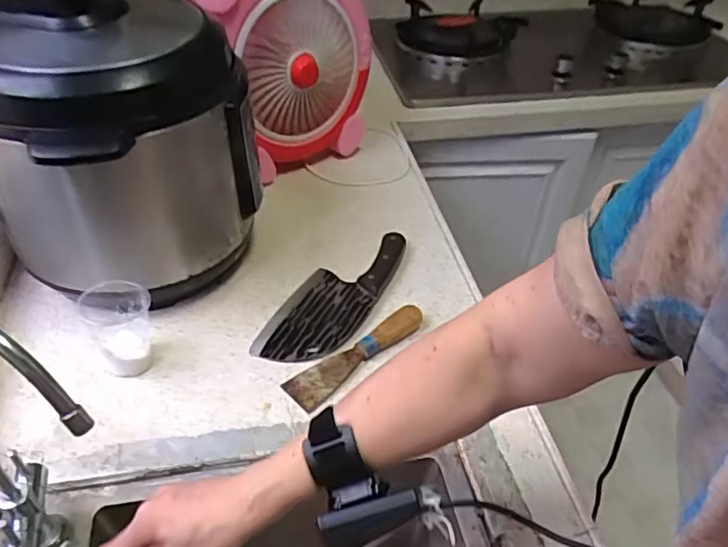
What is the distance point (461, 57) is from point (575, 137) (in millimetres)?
289

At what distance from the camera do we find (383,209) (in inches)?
34.61

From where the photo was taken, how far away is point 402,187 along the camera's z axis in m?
0.931

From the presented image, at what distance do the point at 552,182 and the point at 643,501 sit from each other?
69.9cm

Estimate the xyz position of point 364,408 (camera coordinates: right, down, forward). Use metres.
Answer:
(0.000, 0.090, 0.377)

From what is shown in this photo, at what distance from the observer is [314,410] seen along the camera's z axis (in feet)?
1.836

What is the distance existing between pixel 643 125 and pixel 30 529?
123.4 cm

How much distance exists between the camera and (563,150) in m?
1.213

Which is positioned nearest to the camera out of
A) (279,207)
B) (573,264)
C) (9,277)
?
(573,264)

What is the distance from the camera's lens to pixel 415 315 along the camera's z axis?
0.643 meters

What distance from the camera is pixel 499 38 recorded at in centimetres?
137.6

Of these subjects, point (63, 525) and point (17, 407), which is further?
point (17, 407)

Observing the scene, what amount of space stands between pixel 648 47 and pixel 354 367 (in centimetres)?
111.7

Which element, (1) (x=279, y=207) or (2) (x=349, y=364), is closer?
(2) (x=349, y=364)

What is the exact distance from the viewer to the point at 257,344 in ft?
2.075

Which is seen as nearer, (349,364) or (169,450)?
(169,450)

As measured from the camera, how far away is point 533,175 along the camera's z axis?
1.235m

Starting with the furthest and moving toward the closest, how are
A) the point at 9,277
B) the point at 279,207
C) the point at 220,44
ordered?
the point at 279,207
the point at 9,277
the point at 220,44

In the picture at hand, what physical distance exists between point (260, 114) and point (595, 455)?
83.2cm

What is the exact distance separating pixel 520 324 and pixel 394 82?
1.063 m

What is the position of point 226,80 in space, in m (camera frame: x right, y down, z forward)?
(-0.143, -0.195, 0.643)

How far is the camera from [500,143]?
1183 mm

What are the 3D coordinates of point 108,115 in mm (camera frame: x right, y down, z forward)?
(-215, -129, 514)
